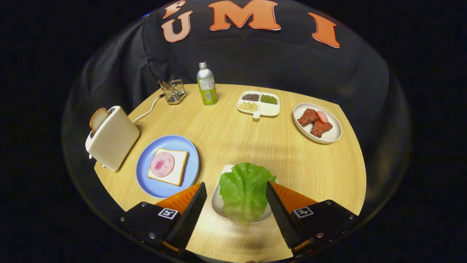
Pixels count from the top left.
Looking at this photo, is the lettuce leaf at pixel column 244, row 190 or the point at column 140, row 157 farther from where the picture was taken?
the point at column 140, row 157
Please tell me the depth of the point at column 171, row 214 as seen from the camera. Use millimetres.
61 mm
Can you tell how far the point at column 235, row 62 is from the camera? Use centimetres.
54.4 cm
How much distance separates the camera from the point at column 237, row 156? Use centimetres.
31.2 cm
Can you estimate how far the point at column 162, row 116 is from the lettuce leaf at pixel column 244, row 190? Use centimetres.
48.5 cm
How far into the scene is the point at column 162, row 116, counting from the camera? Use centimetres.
45.2 cm
